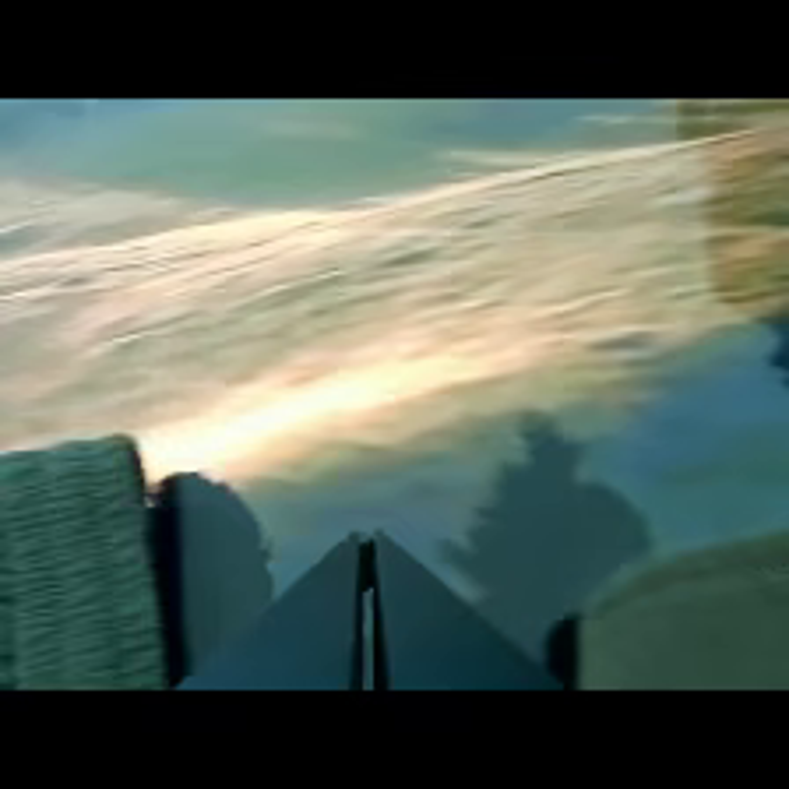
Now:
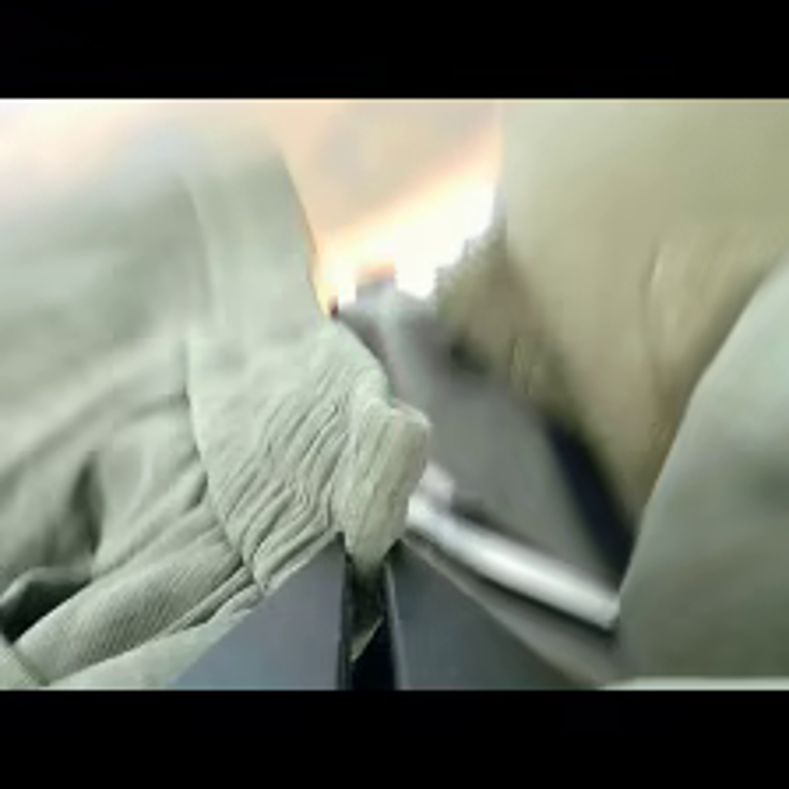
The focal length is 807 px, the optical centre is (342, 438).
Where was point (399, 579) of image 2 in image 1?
on the gripper
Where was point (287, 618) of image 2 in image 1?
on the gripper
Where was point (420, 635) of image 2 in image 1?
on the gripper
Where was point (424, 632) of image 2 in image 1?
on the gripper
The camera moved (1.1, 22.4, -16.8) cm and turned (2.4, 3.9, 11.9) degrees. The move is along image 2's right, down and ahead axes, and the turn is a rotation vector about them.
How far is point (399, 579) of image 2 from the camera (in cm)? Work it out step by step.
In image 1: it moves with the camera, so can't triangulate
Depth ≈ 16.4 cm
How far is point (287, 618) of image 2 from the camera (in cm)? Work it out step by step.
In image 1: it moves with the camera, so can't triangulate
Depth ≈ 14.5 cm
